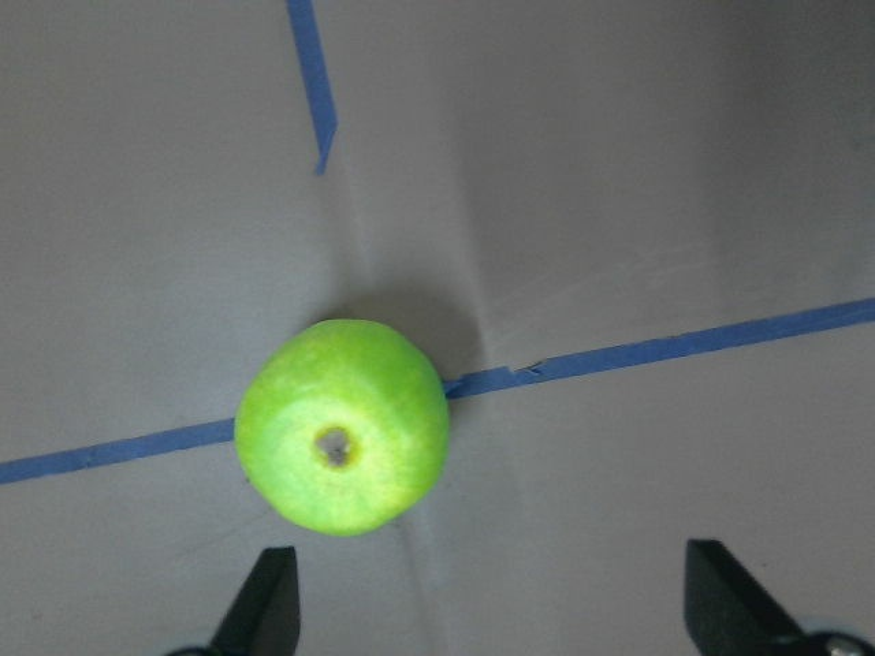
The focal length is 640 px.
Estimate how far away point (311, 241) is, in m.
0.26
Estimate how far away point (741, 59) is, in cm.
24.5
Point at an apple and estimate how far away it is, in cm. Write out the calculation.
Pixel: (342, 424)
Edge pixels: (270, 503), (421, 353)
Size in pixels = sqrt((421 - 270)^2 + (503 - 353)^2) = 213 px
Real size: about 7.5 cm
Distance = focal length * real size / size in pixels = 640 * 7.5 / 213 = 22.5 cm
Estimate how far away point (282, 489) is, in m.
0.22
